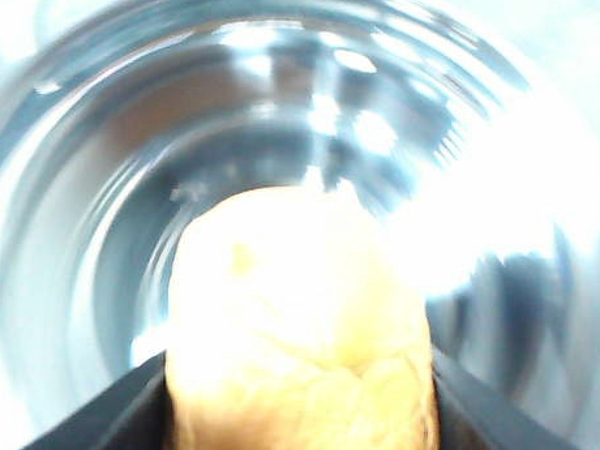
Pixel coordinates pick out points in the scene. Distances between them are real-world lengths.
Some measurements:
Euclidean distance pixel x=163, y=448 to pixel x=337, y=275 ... 4.3 cm
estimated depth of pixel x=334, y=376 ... 9.7 cm
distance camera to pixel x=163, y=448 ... 10.5 cm
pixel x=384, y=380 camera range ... 9.9 cm
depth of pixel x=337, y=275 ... 10.4 cm
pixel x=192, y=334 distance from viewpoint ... 10.3 cm
